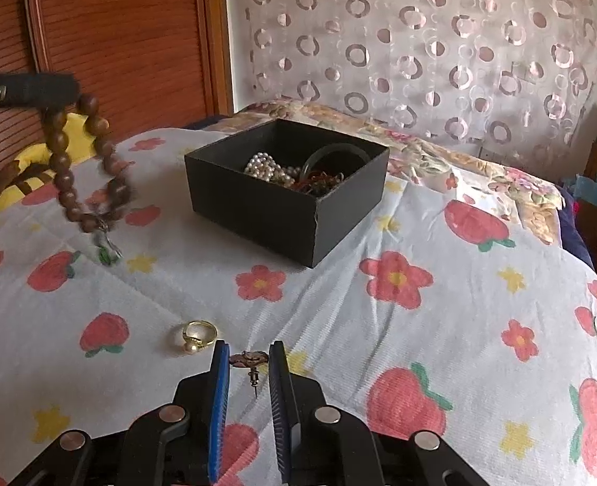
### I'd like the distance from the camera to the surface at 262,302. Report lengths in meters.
0.207 m

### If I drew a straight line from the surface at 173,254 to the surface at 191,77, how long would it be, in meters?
1.174 m

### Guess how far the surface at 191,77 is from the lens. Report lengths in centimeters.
114.0 cm

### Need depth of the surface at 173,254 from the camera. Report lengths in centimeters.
23.8 cm

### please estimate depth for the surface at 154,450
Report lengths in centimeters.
5.7 cm

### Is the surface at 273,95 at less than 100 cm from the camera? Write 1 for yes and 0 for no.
0

